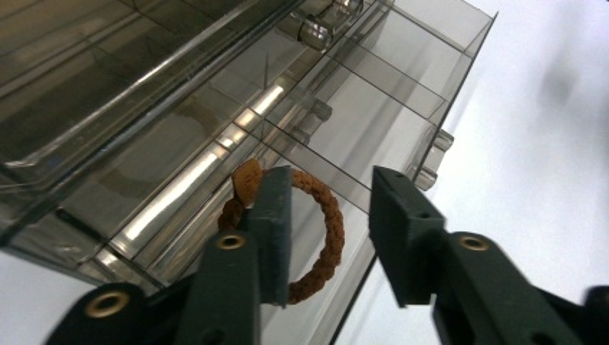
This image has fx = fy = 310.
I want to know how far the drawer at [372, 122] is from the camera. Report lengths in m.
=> About 0.213 meters.
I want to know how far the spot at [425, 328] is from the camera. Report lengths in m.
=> About 0.157 meters.
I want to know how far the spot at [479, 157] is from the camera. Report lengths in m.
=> About 0.214 meters.
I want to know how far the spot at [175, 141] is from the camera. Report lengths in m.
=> About 0.086 meters.
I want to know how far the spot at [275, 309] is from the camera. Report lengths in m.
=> About 0.150 meters.
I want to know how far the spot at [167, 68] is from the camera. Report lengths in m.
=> About 0.074 meters.
